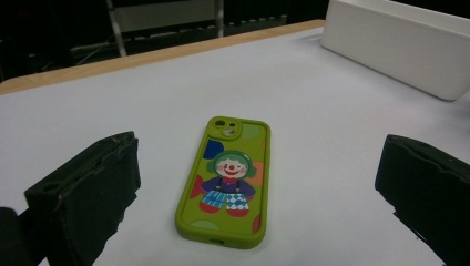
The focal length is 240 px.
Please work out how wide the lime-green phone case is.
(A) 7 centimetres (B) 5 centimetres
(A)
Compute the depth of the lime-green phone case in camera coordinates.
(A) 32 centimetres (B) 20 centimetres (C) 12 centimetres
(B)
